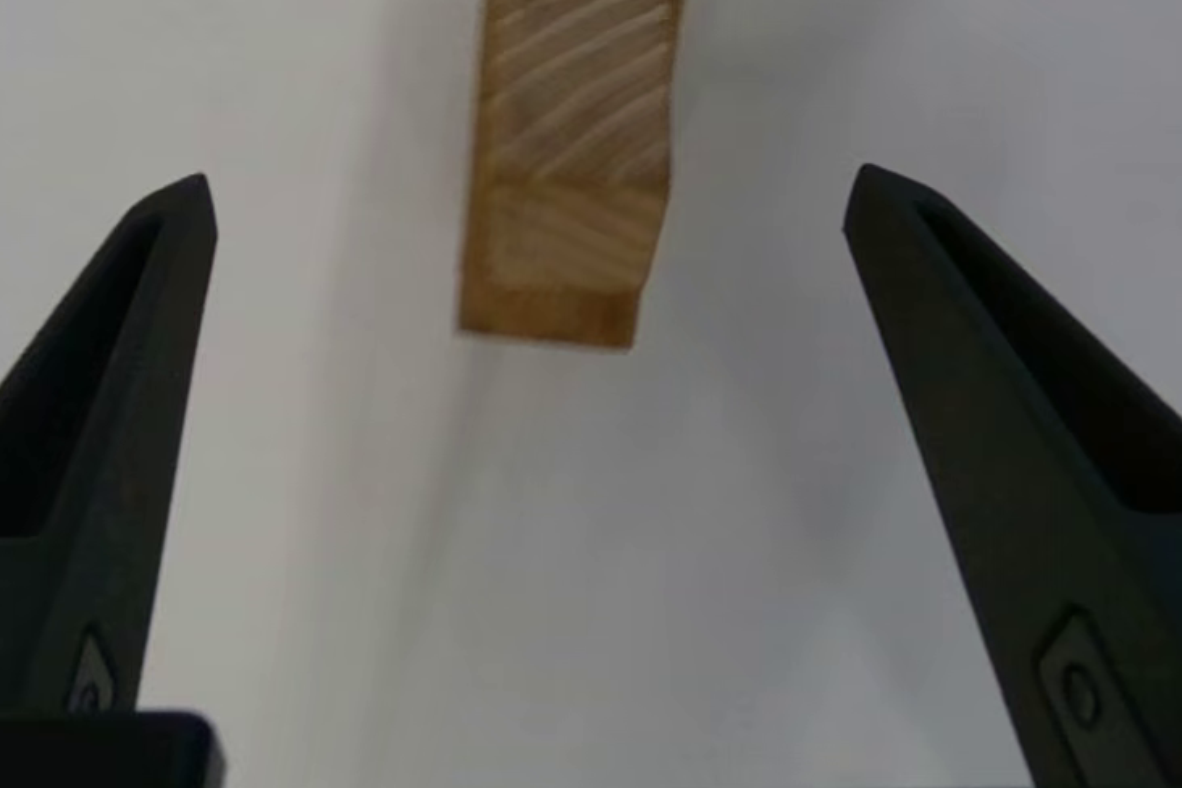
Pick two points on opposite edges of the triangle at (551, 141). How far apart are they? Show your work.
Physical span ≈ 2.9 cm
Edge pixels: (471, 135), (671, 152)
Span in the image = √((671 - 471)² + (152 - 135)²) = 201 px
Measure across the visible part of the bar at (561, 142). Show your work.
Physical span ≈ 2.9 cm
Edge pixels: (471, 135), (671, 152)
Span in the image = √((671 - 471)² + (152 - 135)²) = 201 px
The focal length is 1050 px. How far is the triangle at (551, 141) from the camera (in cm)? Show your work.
Distance = focal length · physical span / span in the image = 1050 · 2.9 / 201 = 15.1 cm
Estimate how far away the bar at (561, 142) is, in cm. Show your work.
Distance = focal length · physical span / span in the image = 1050 · 2.9 / 201 = 15.1 cm
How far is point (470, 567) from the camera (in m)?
0.23
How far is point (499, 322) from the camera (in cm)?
16.7
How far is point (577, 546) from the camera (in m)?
0.23
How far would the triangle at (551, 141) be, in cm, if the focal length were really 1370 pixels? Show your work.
Distance = focal length · physical span / span in the image = 1370 · 2.9 / 201 = 19.8 cm
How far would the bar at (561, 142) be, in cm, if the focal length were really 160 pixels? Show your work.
Distance = focal length · physical span / span in the image = 160 · 2.9 / 201 = 2.3 cm
